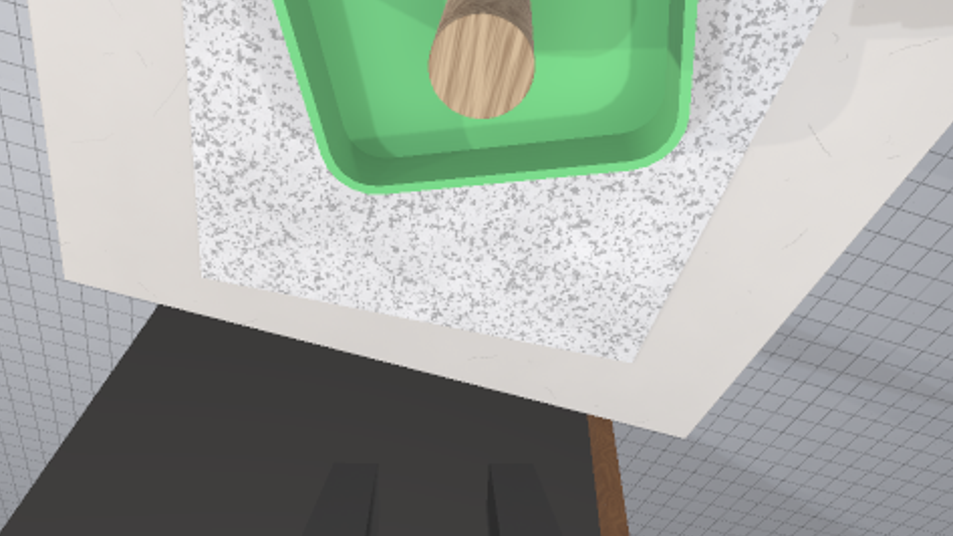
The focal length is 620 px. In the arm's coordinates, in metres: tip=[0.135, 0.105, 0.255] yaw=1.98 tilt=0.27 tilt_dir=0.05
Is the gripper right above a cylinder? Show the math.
Cylinder: pixel (484, 45)
Going straight down, the gripper lands at: (483, 66)
Error right in the picture ≈ 0.000 m
Error up in the picture ≈ 0.009 m
Picture right, in the arm's axes = (cos(yaw), sin(yaw)) = (cos(1.98), sin(1.98)) = (-0.398, 0.917)
Picture up, in the arm's axes = (-sin(yaw), cos(yaw)) = (-0.917, -0.398)
Move = error right × picture right + error up × picture up = 0.000 × (-0.398, 0.917) + 0.009 × (-0.917, -0.398) = (-0.008, -0.004) m
Target = tip + move = (0.135, 0.105) + (-0.008, -0.004) = (0.127, 0.101) m
Length of the move = √((-0.008)² + (-0.004)²) = 0.009 m
Lined up (within 0.02 m)? 0.009 < 0.02, so yes
